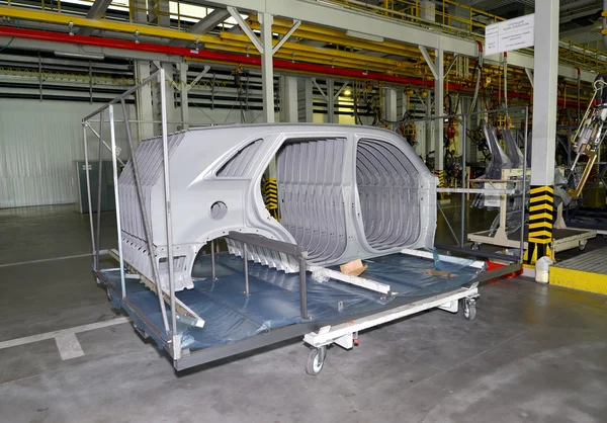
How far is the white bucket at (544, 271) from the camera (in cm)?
554.7
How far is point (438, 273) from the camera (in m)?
4.420
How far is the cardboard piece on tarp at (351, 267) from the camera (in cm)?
441.8
